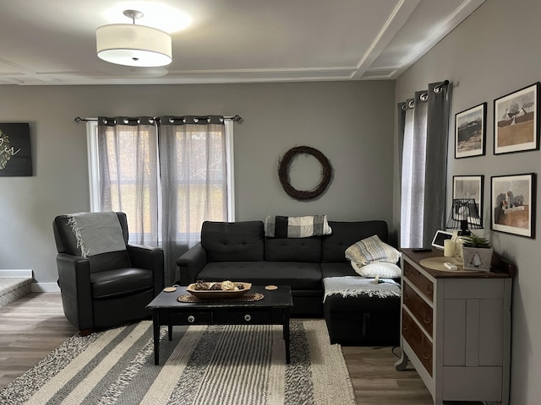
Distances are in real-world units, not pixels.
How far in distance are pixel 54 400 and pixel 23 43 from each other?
9.01 ft

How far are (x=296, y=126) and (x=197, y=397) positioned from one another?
3.09m

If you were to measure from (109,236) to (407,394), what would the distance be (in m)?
3.10

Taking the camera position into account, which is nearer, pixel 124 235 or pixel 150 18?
pixel 150 18

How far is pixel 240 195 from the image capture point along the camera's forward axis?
4.84m

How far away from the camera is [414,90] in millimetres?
3998

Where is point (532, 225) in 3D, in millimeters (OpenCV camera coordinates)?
(1293, 115, 2053)

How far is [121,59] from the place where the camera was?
295cm

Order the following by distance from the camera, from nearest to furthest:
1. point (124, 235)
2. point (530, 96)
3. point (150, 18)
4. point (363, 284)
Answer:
point (530, 96), point (150, 18), point (363, 284), point (124, 235)

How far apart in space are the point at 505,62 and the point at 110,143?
398 centimetres

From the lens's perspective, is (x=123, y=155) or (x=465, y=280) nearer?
(x=465, y=280)

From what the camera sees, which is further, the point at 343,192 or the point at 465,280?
the point at 343,192

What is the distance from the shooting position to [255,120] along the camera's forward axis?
4.77 metres

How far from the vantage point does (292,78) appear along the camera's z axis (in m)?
4.59

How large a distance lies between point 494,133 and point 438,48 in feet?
4.13

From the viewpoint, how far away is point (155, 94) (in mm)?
4797

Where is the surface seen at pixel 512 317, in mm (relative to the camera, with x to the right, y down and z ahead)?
(1316, 627, 2258)

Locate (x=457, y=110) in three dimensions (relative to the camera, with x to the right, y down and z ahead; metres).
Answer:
(1.35, -0.67, 2.99)

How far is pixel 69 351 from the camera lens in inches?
130

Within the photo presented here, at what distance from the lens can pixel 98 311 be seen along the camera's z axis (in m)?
3.64

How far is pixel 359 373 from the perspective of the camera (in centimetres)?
289

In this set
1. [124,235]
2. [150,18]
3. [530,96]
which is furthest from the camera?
[124,235]

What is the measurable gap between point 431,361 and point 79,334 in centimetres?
291
